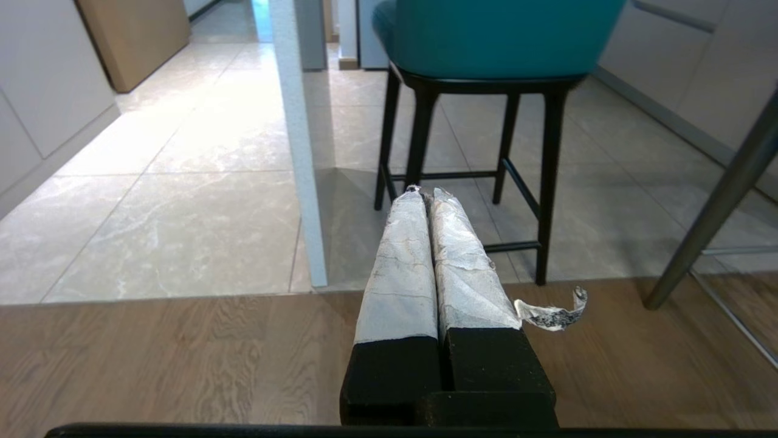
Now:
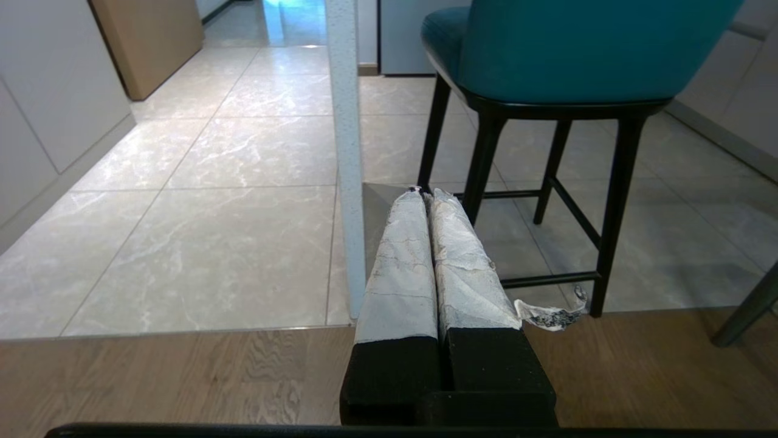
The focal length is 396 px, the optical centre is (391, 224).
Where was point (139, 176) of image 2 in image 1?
[121, 161]
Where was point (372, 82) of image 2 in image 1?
[352, 75]
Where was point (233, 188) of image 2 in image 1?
[211, 172]
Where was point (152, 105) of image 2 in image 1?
[136, 97]
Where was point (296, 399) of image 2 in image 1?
[257, 355]
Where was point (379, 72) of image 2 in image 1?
[359, 66]
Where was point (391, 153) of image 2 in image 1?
[364, 141]
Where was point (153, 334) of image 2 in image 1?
[128, 301]
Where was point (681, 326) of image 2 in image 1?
[618, 292]
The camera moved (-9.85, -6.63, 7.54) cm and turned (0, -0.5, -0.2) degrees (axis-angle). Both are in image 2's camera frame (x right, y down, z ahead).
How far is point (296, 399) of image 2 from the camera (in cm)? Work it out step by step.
In image 1: (257, 355)
Lens distortion: small
With the camera's turn undone = (257, 355) rotated by (0, 0.5, 0.2) degrees = (260, 354)
Parallax in y = 354 − 399 = -45 px
Pixels from centre = 354 − 224 = 130 px
Depth = (focal length × move down − pixels from centre × move ahead) ÷ parallax = (396 × (-6.63) − 130 × 7.54) ÷ (-45) = (-2625.48 − 980.2) ÷ (-45) = -3605.68 ÷ (-45) = 80.1 cm
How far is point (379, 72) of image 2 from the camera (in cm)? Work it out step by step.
In image 1: (359, 66)
Lens distortion: small
With the camera's turn undone = (359, 66) rotated by (0, 0.5, 0.2) degrees = (363, 66)
Parallax in x = 363 − 379 = -16 px
Pixels from centre = 363 − 391 = -28 px
Depth = (focal length × move right − pixels from centre × move ahead) ÷ parallax = (396 × (-9.85) − (-28) × 7.54) ÷ (-16) = (-3900.6 − (-211.12)) ÷ (-16) = -3689.48 ÷ (-16) = 230.6 cm
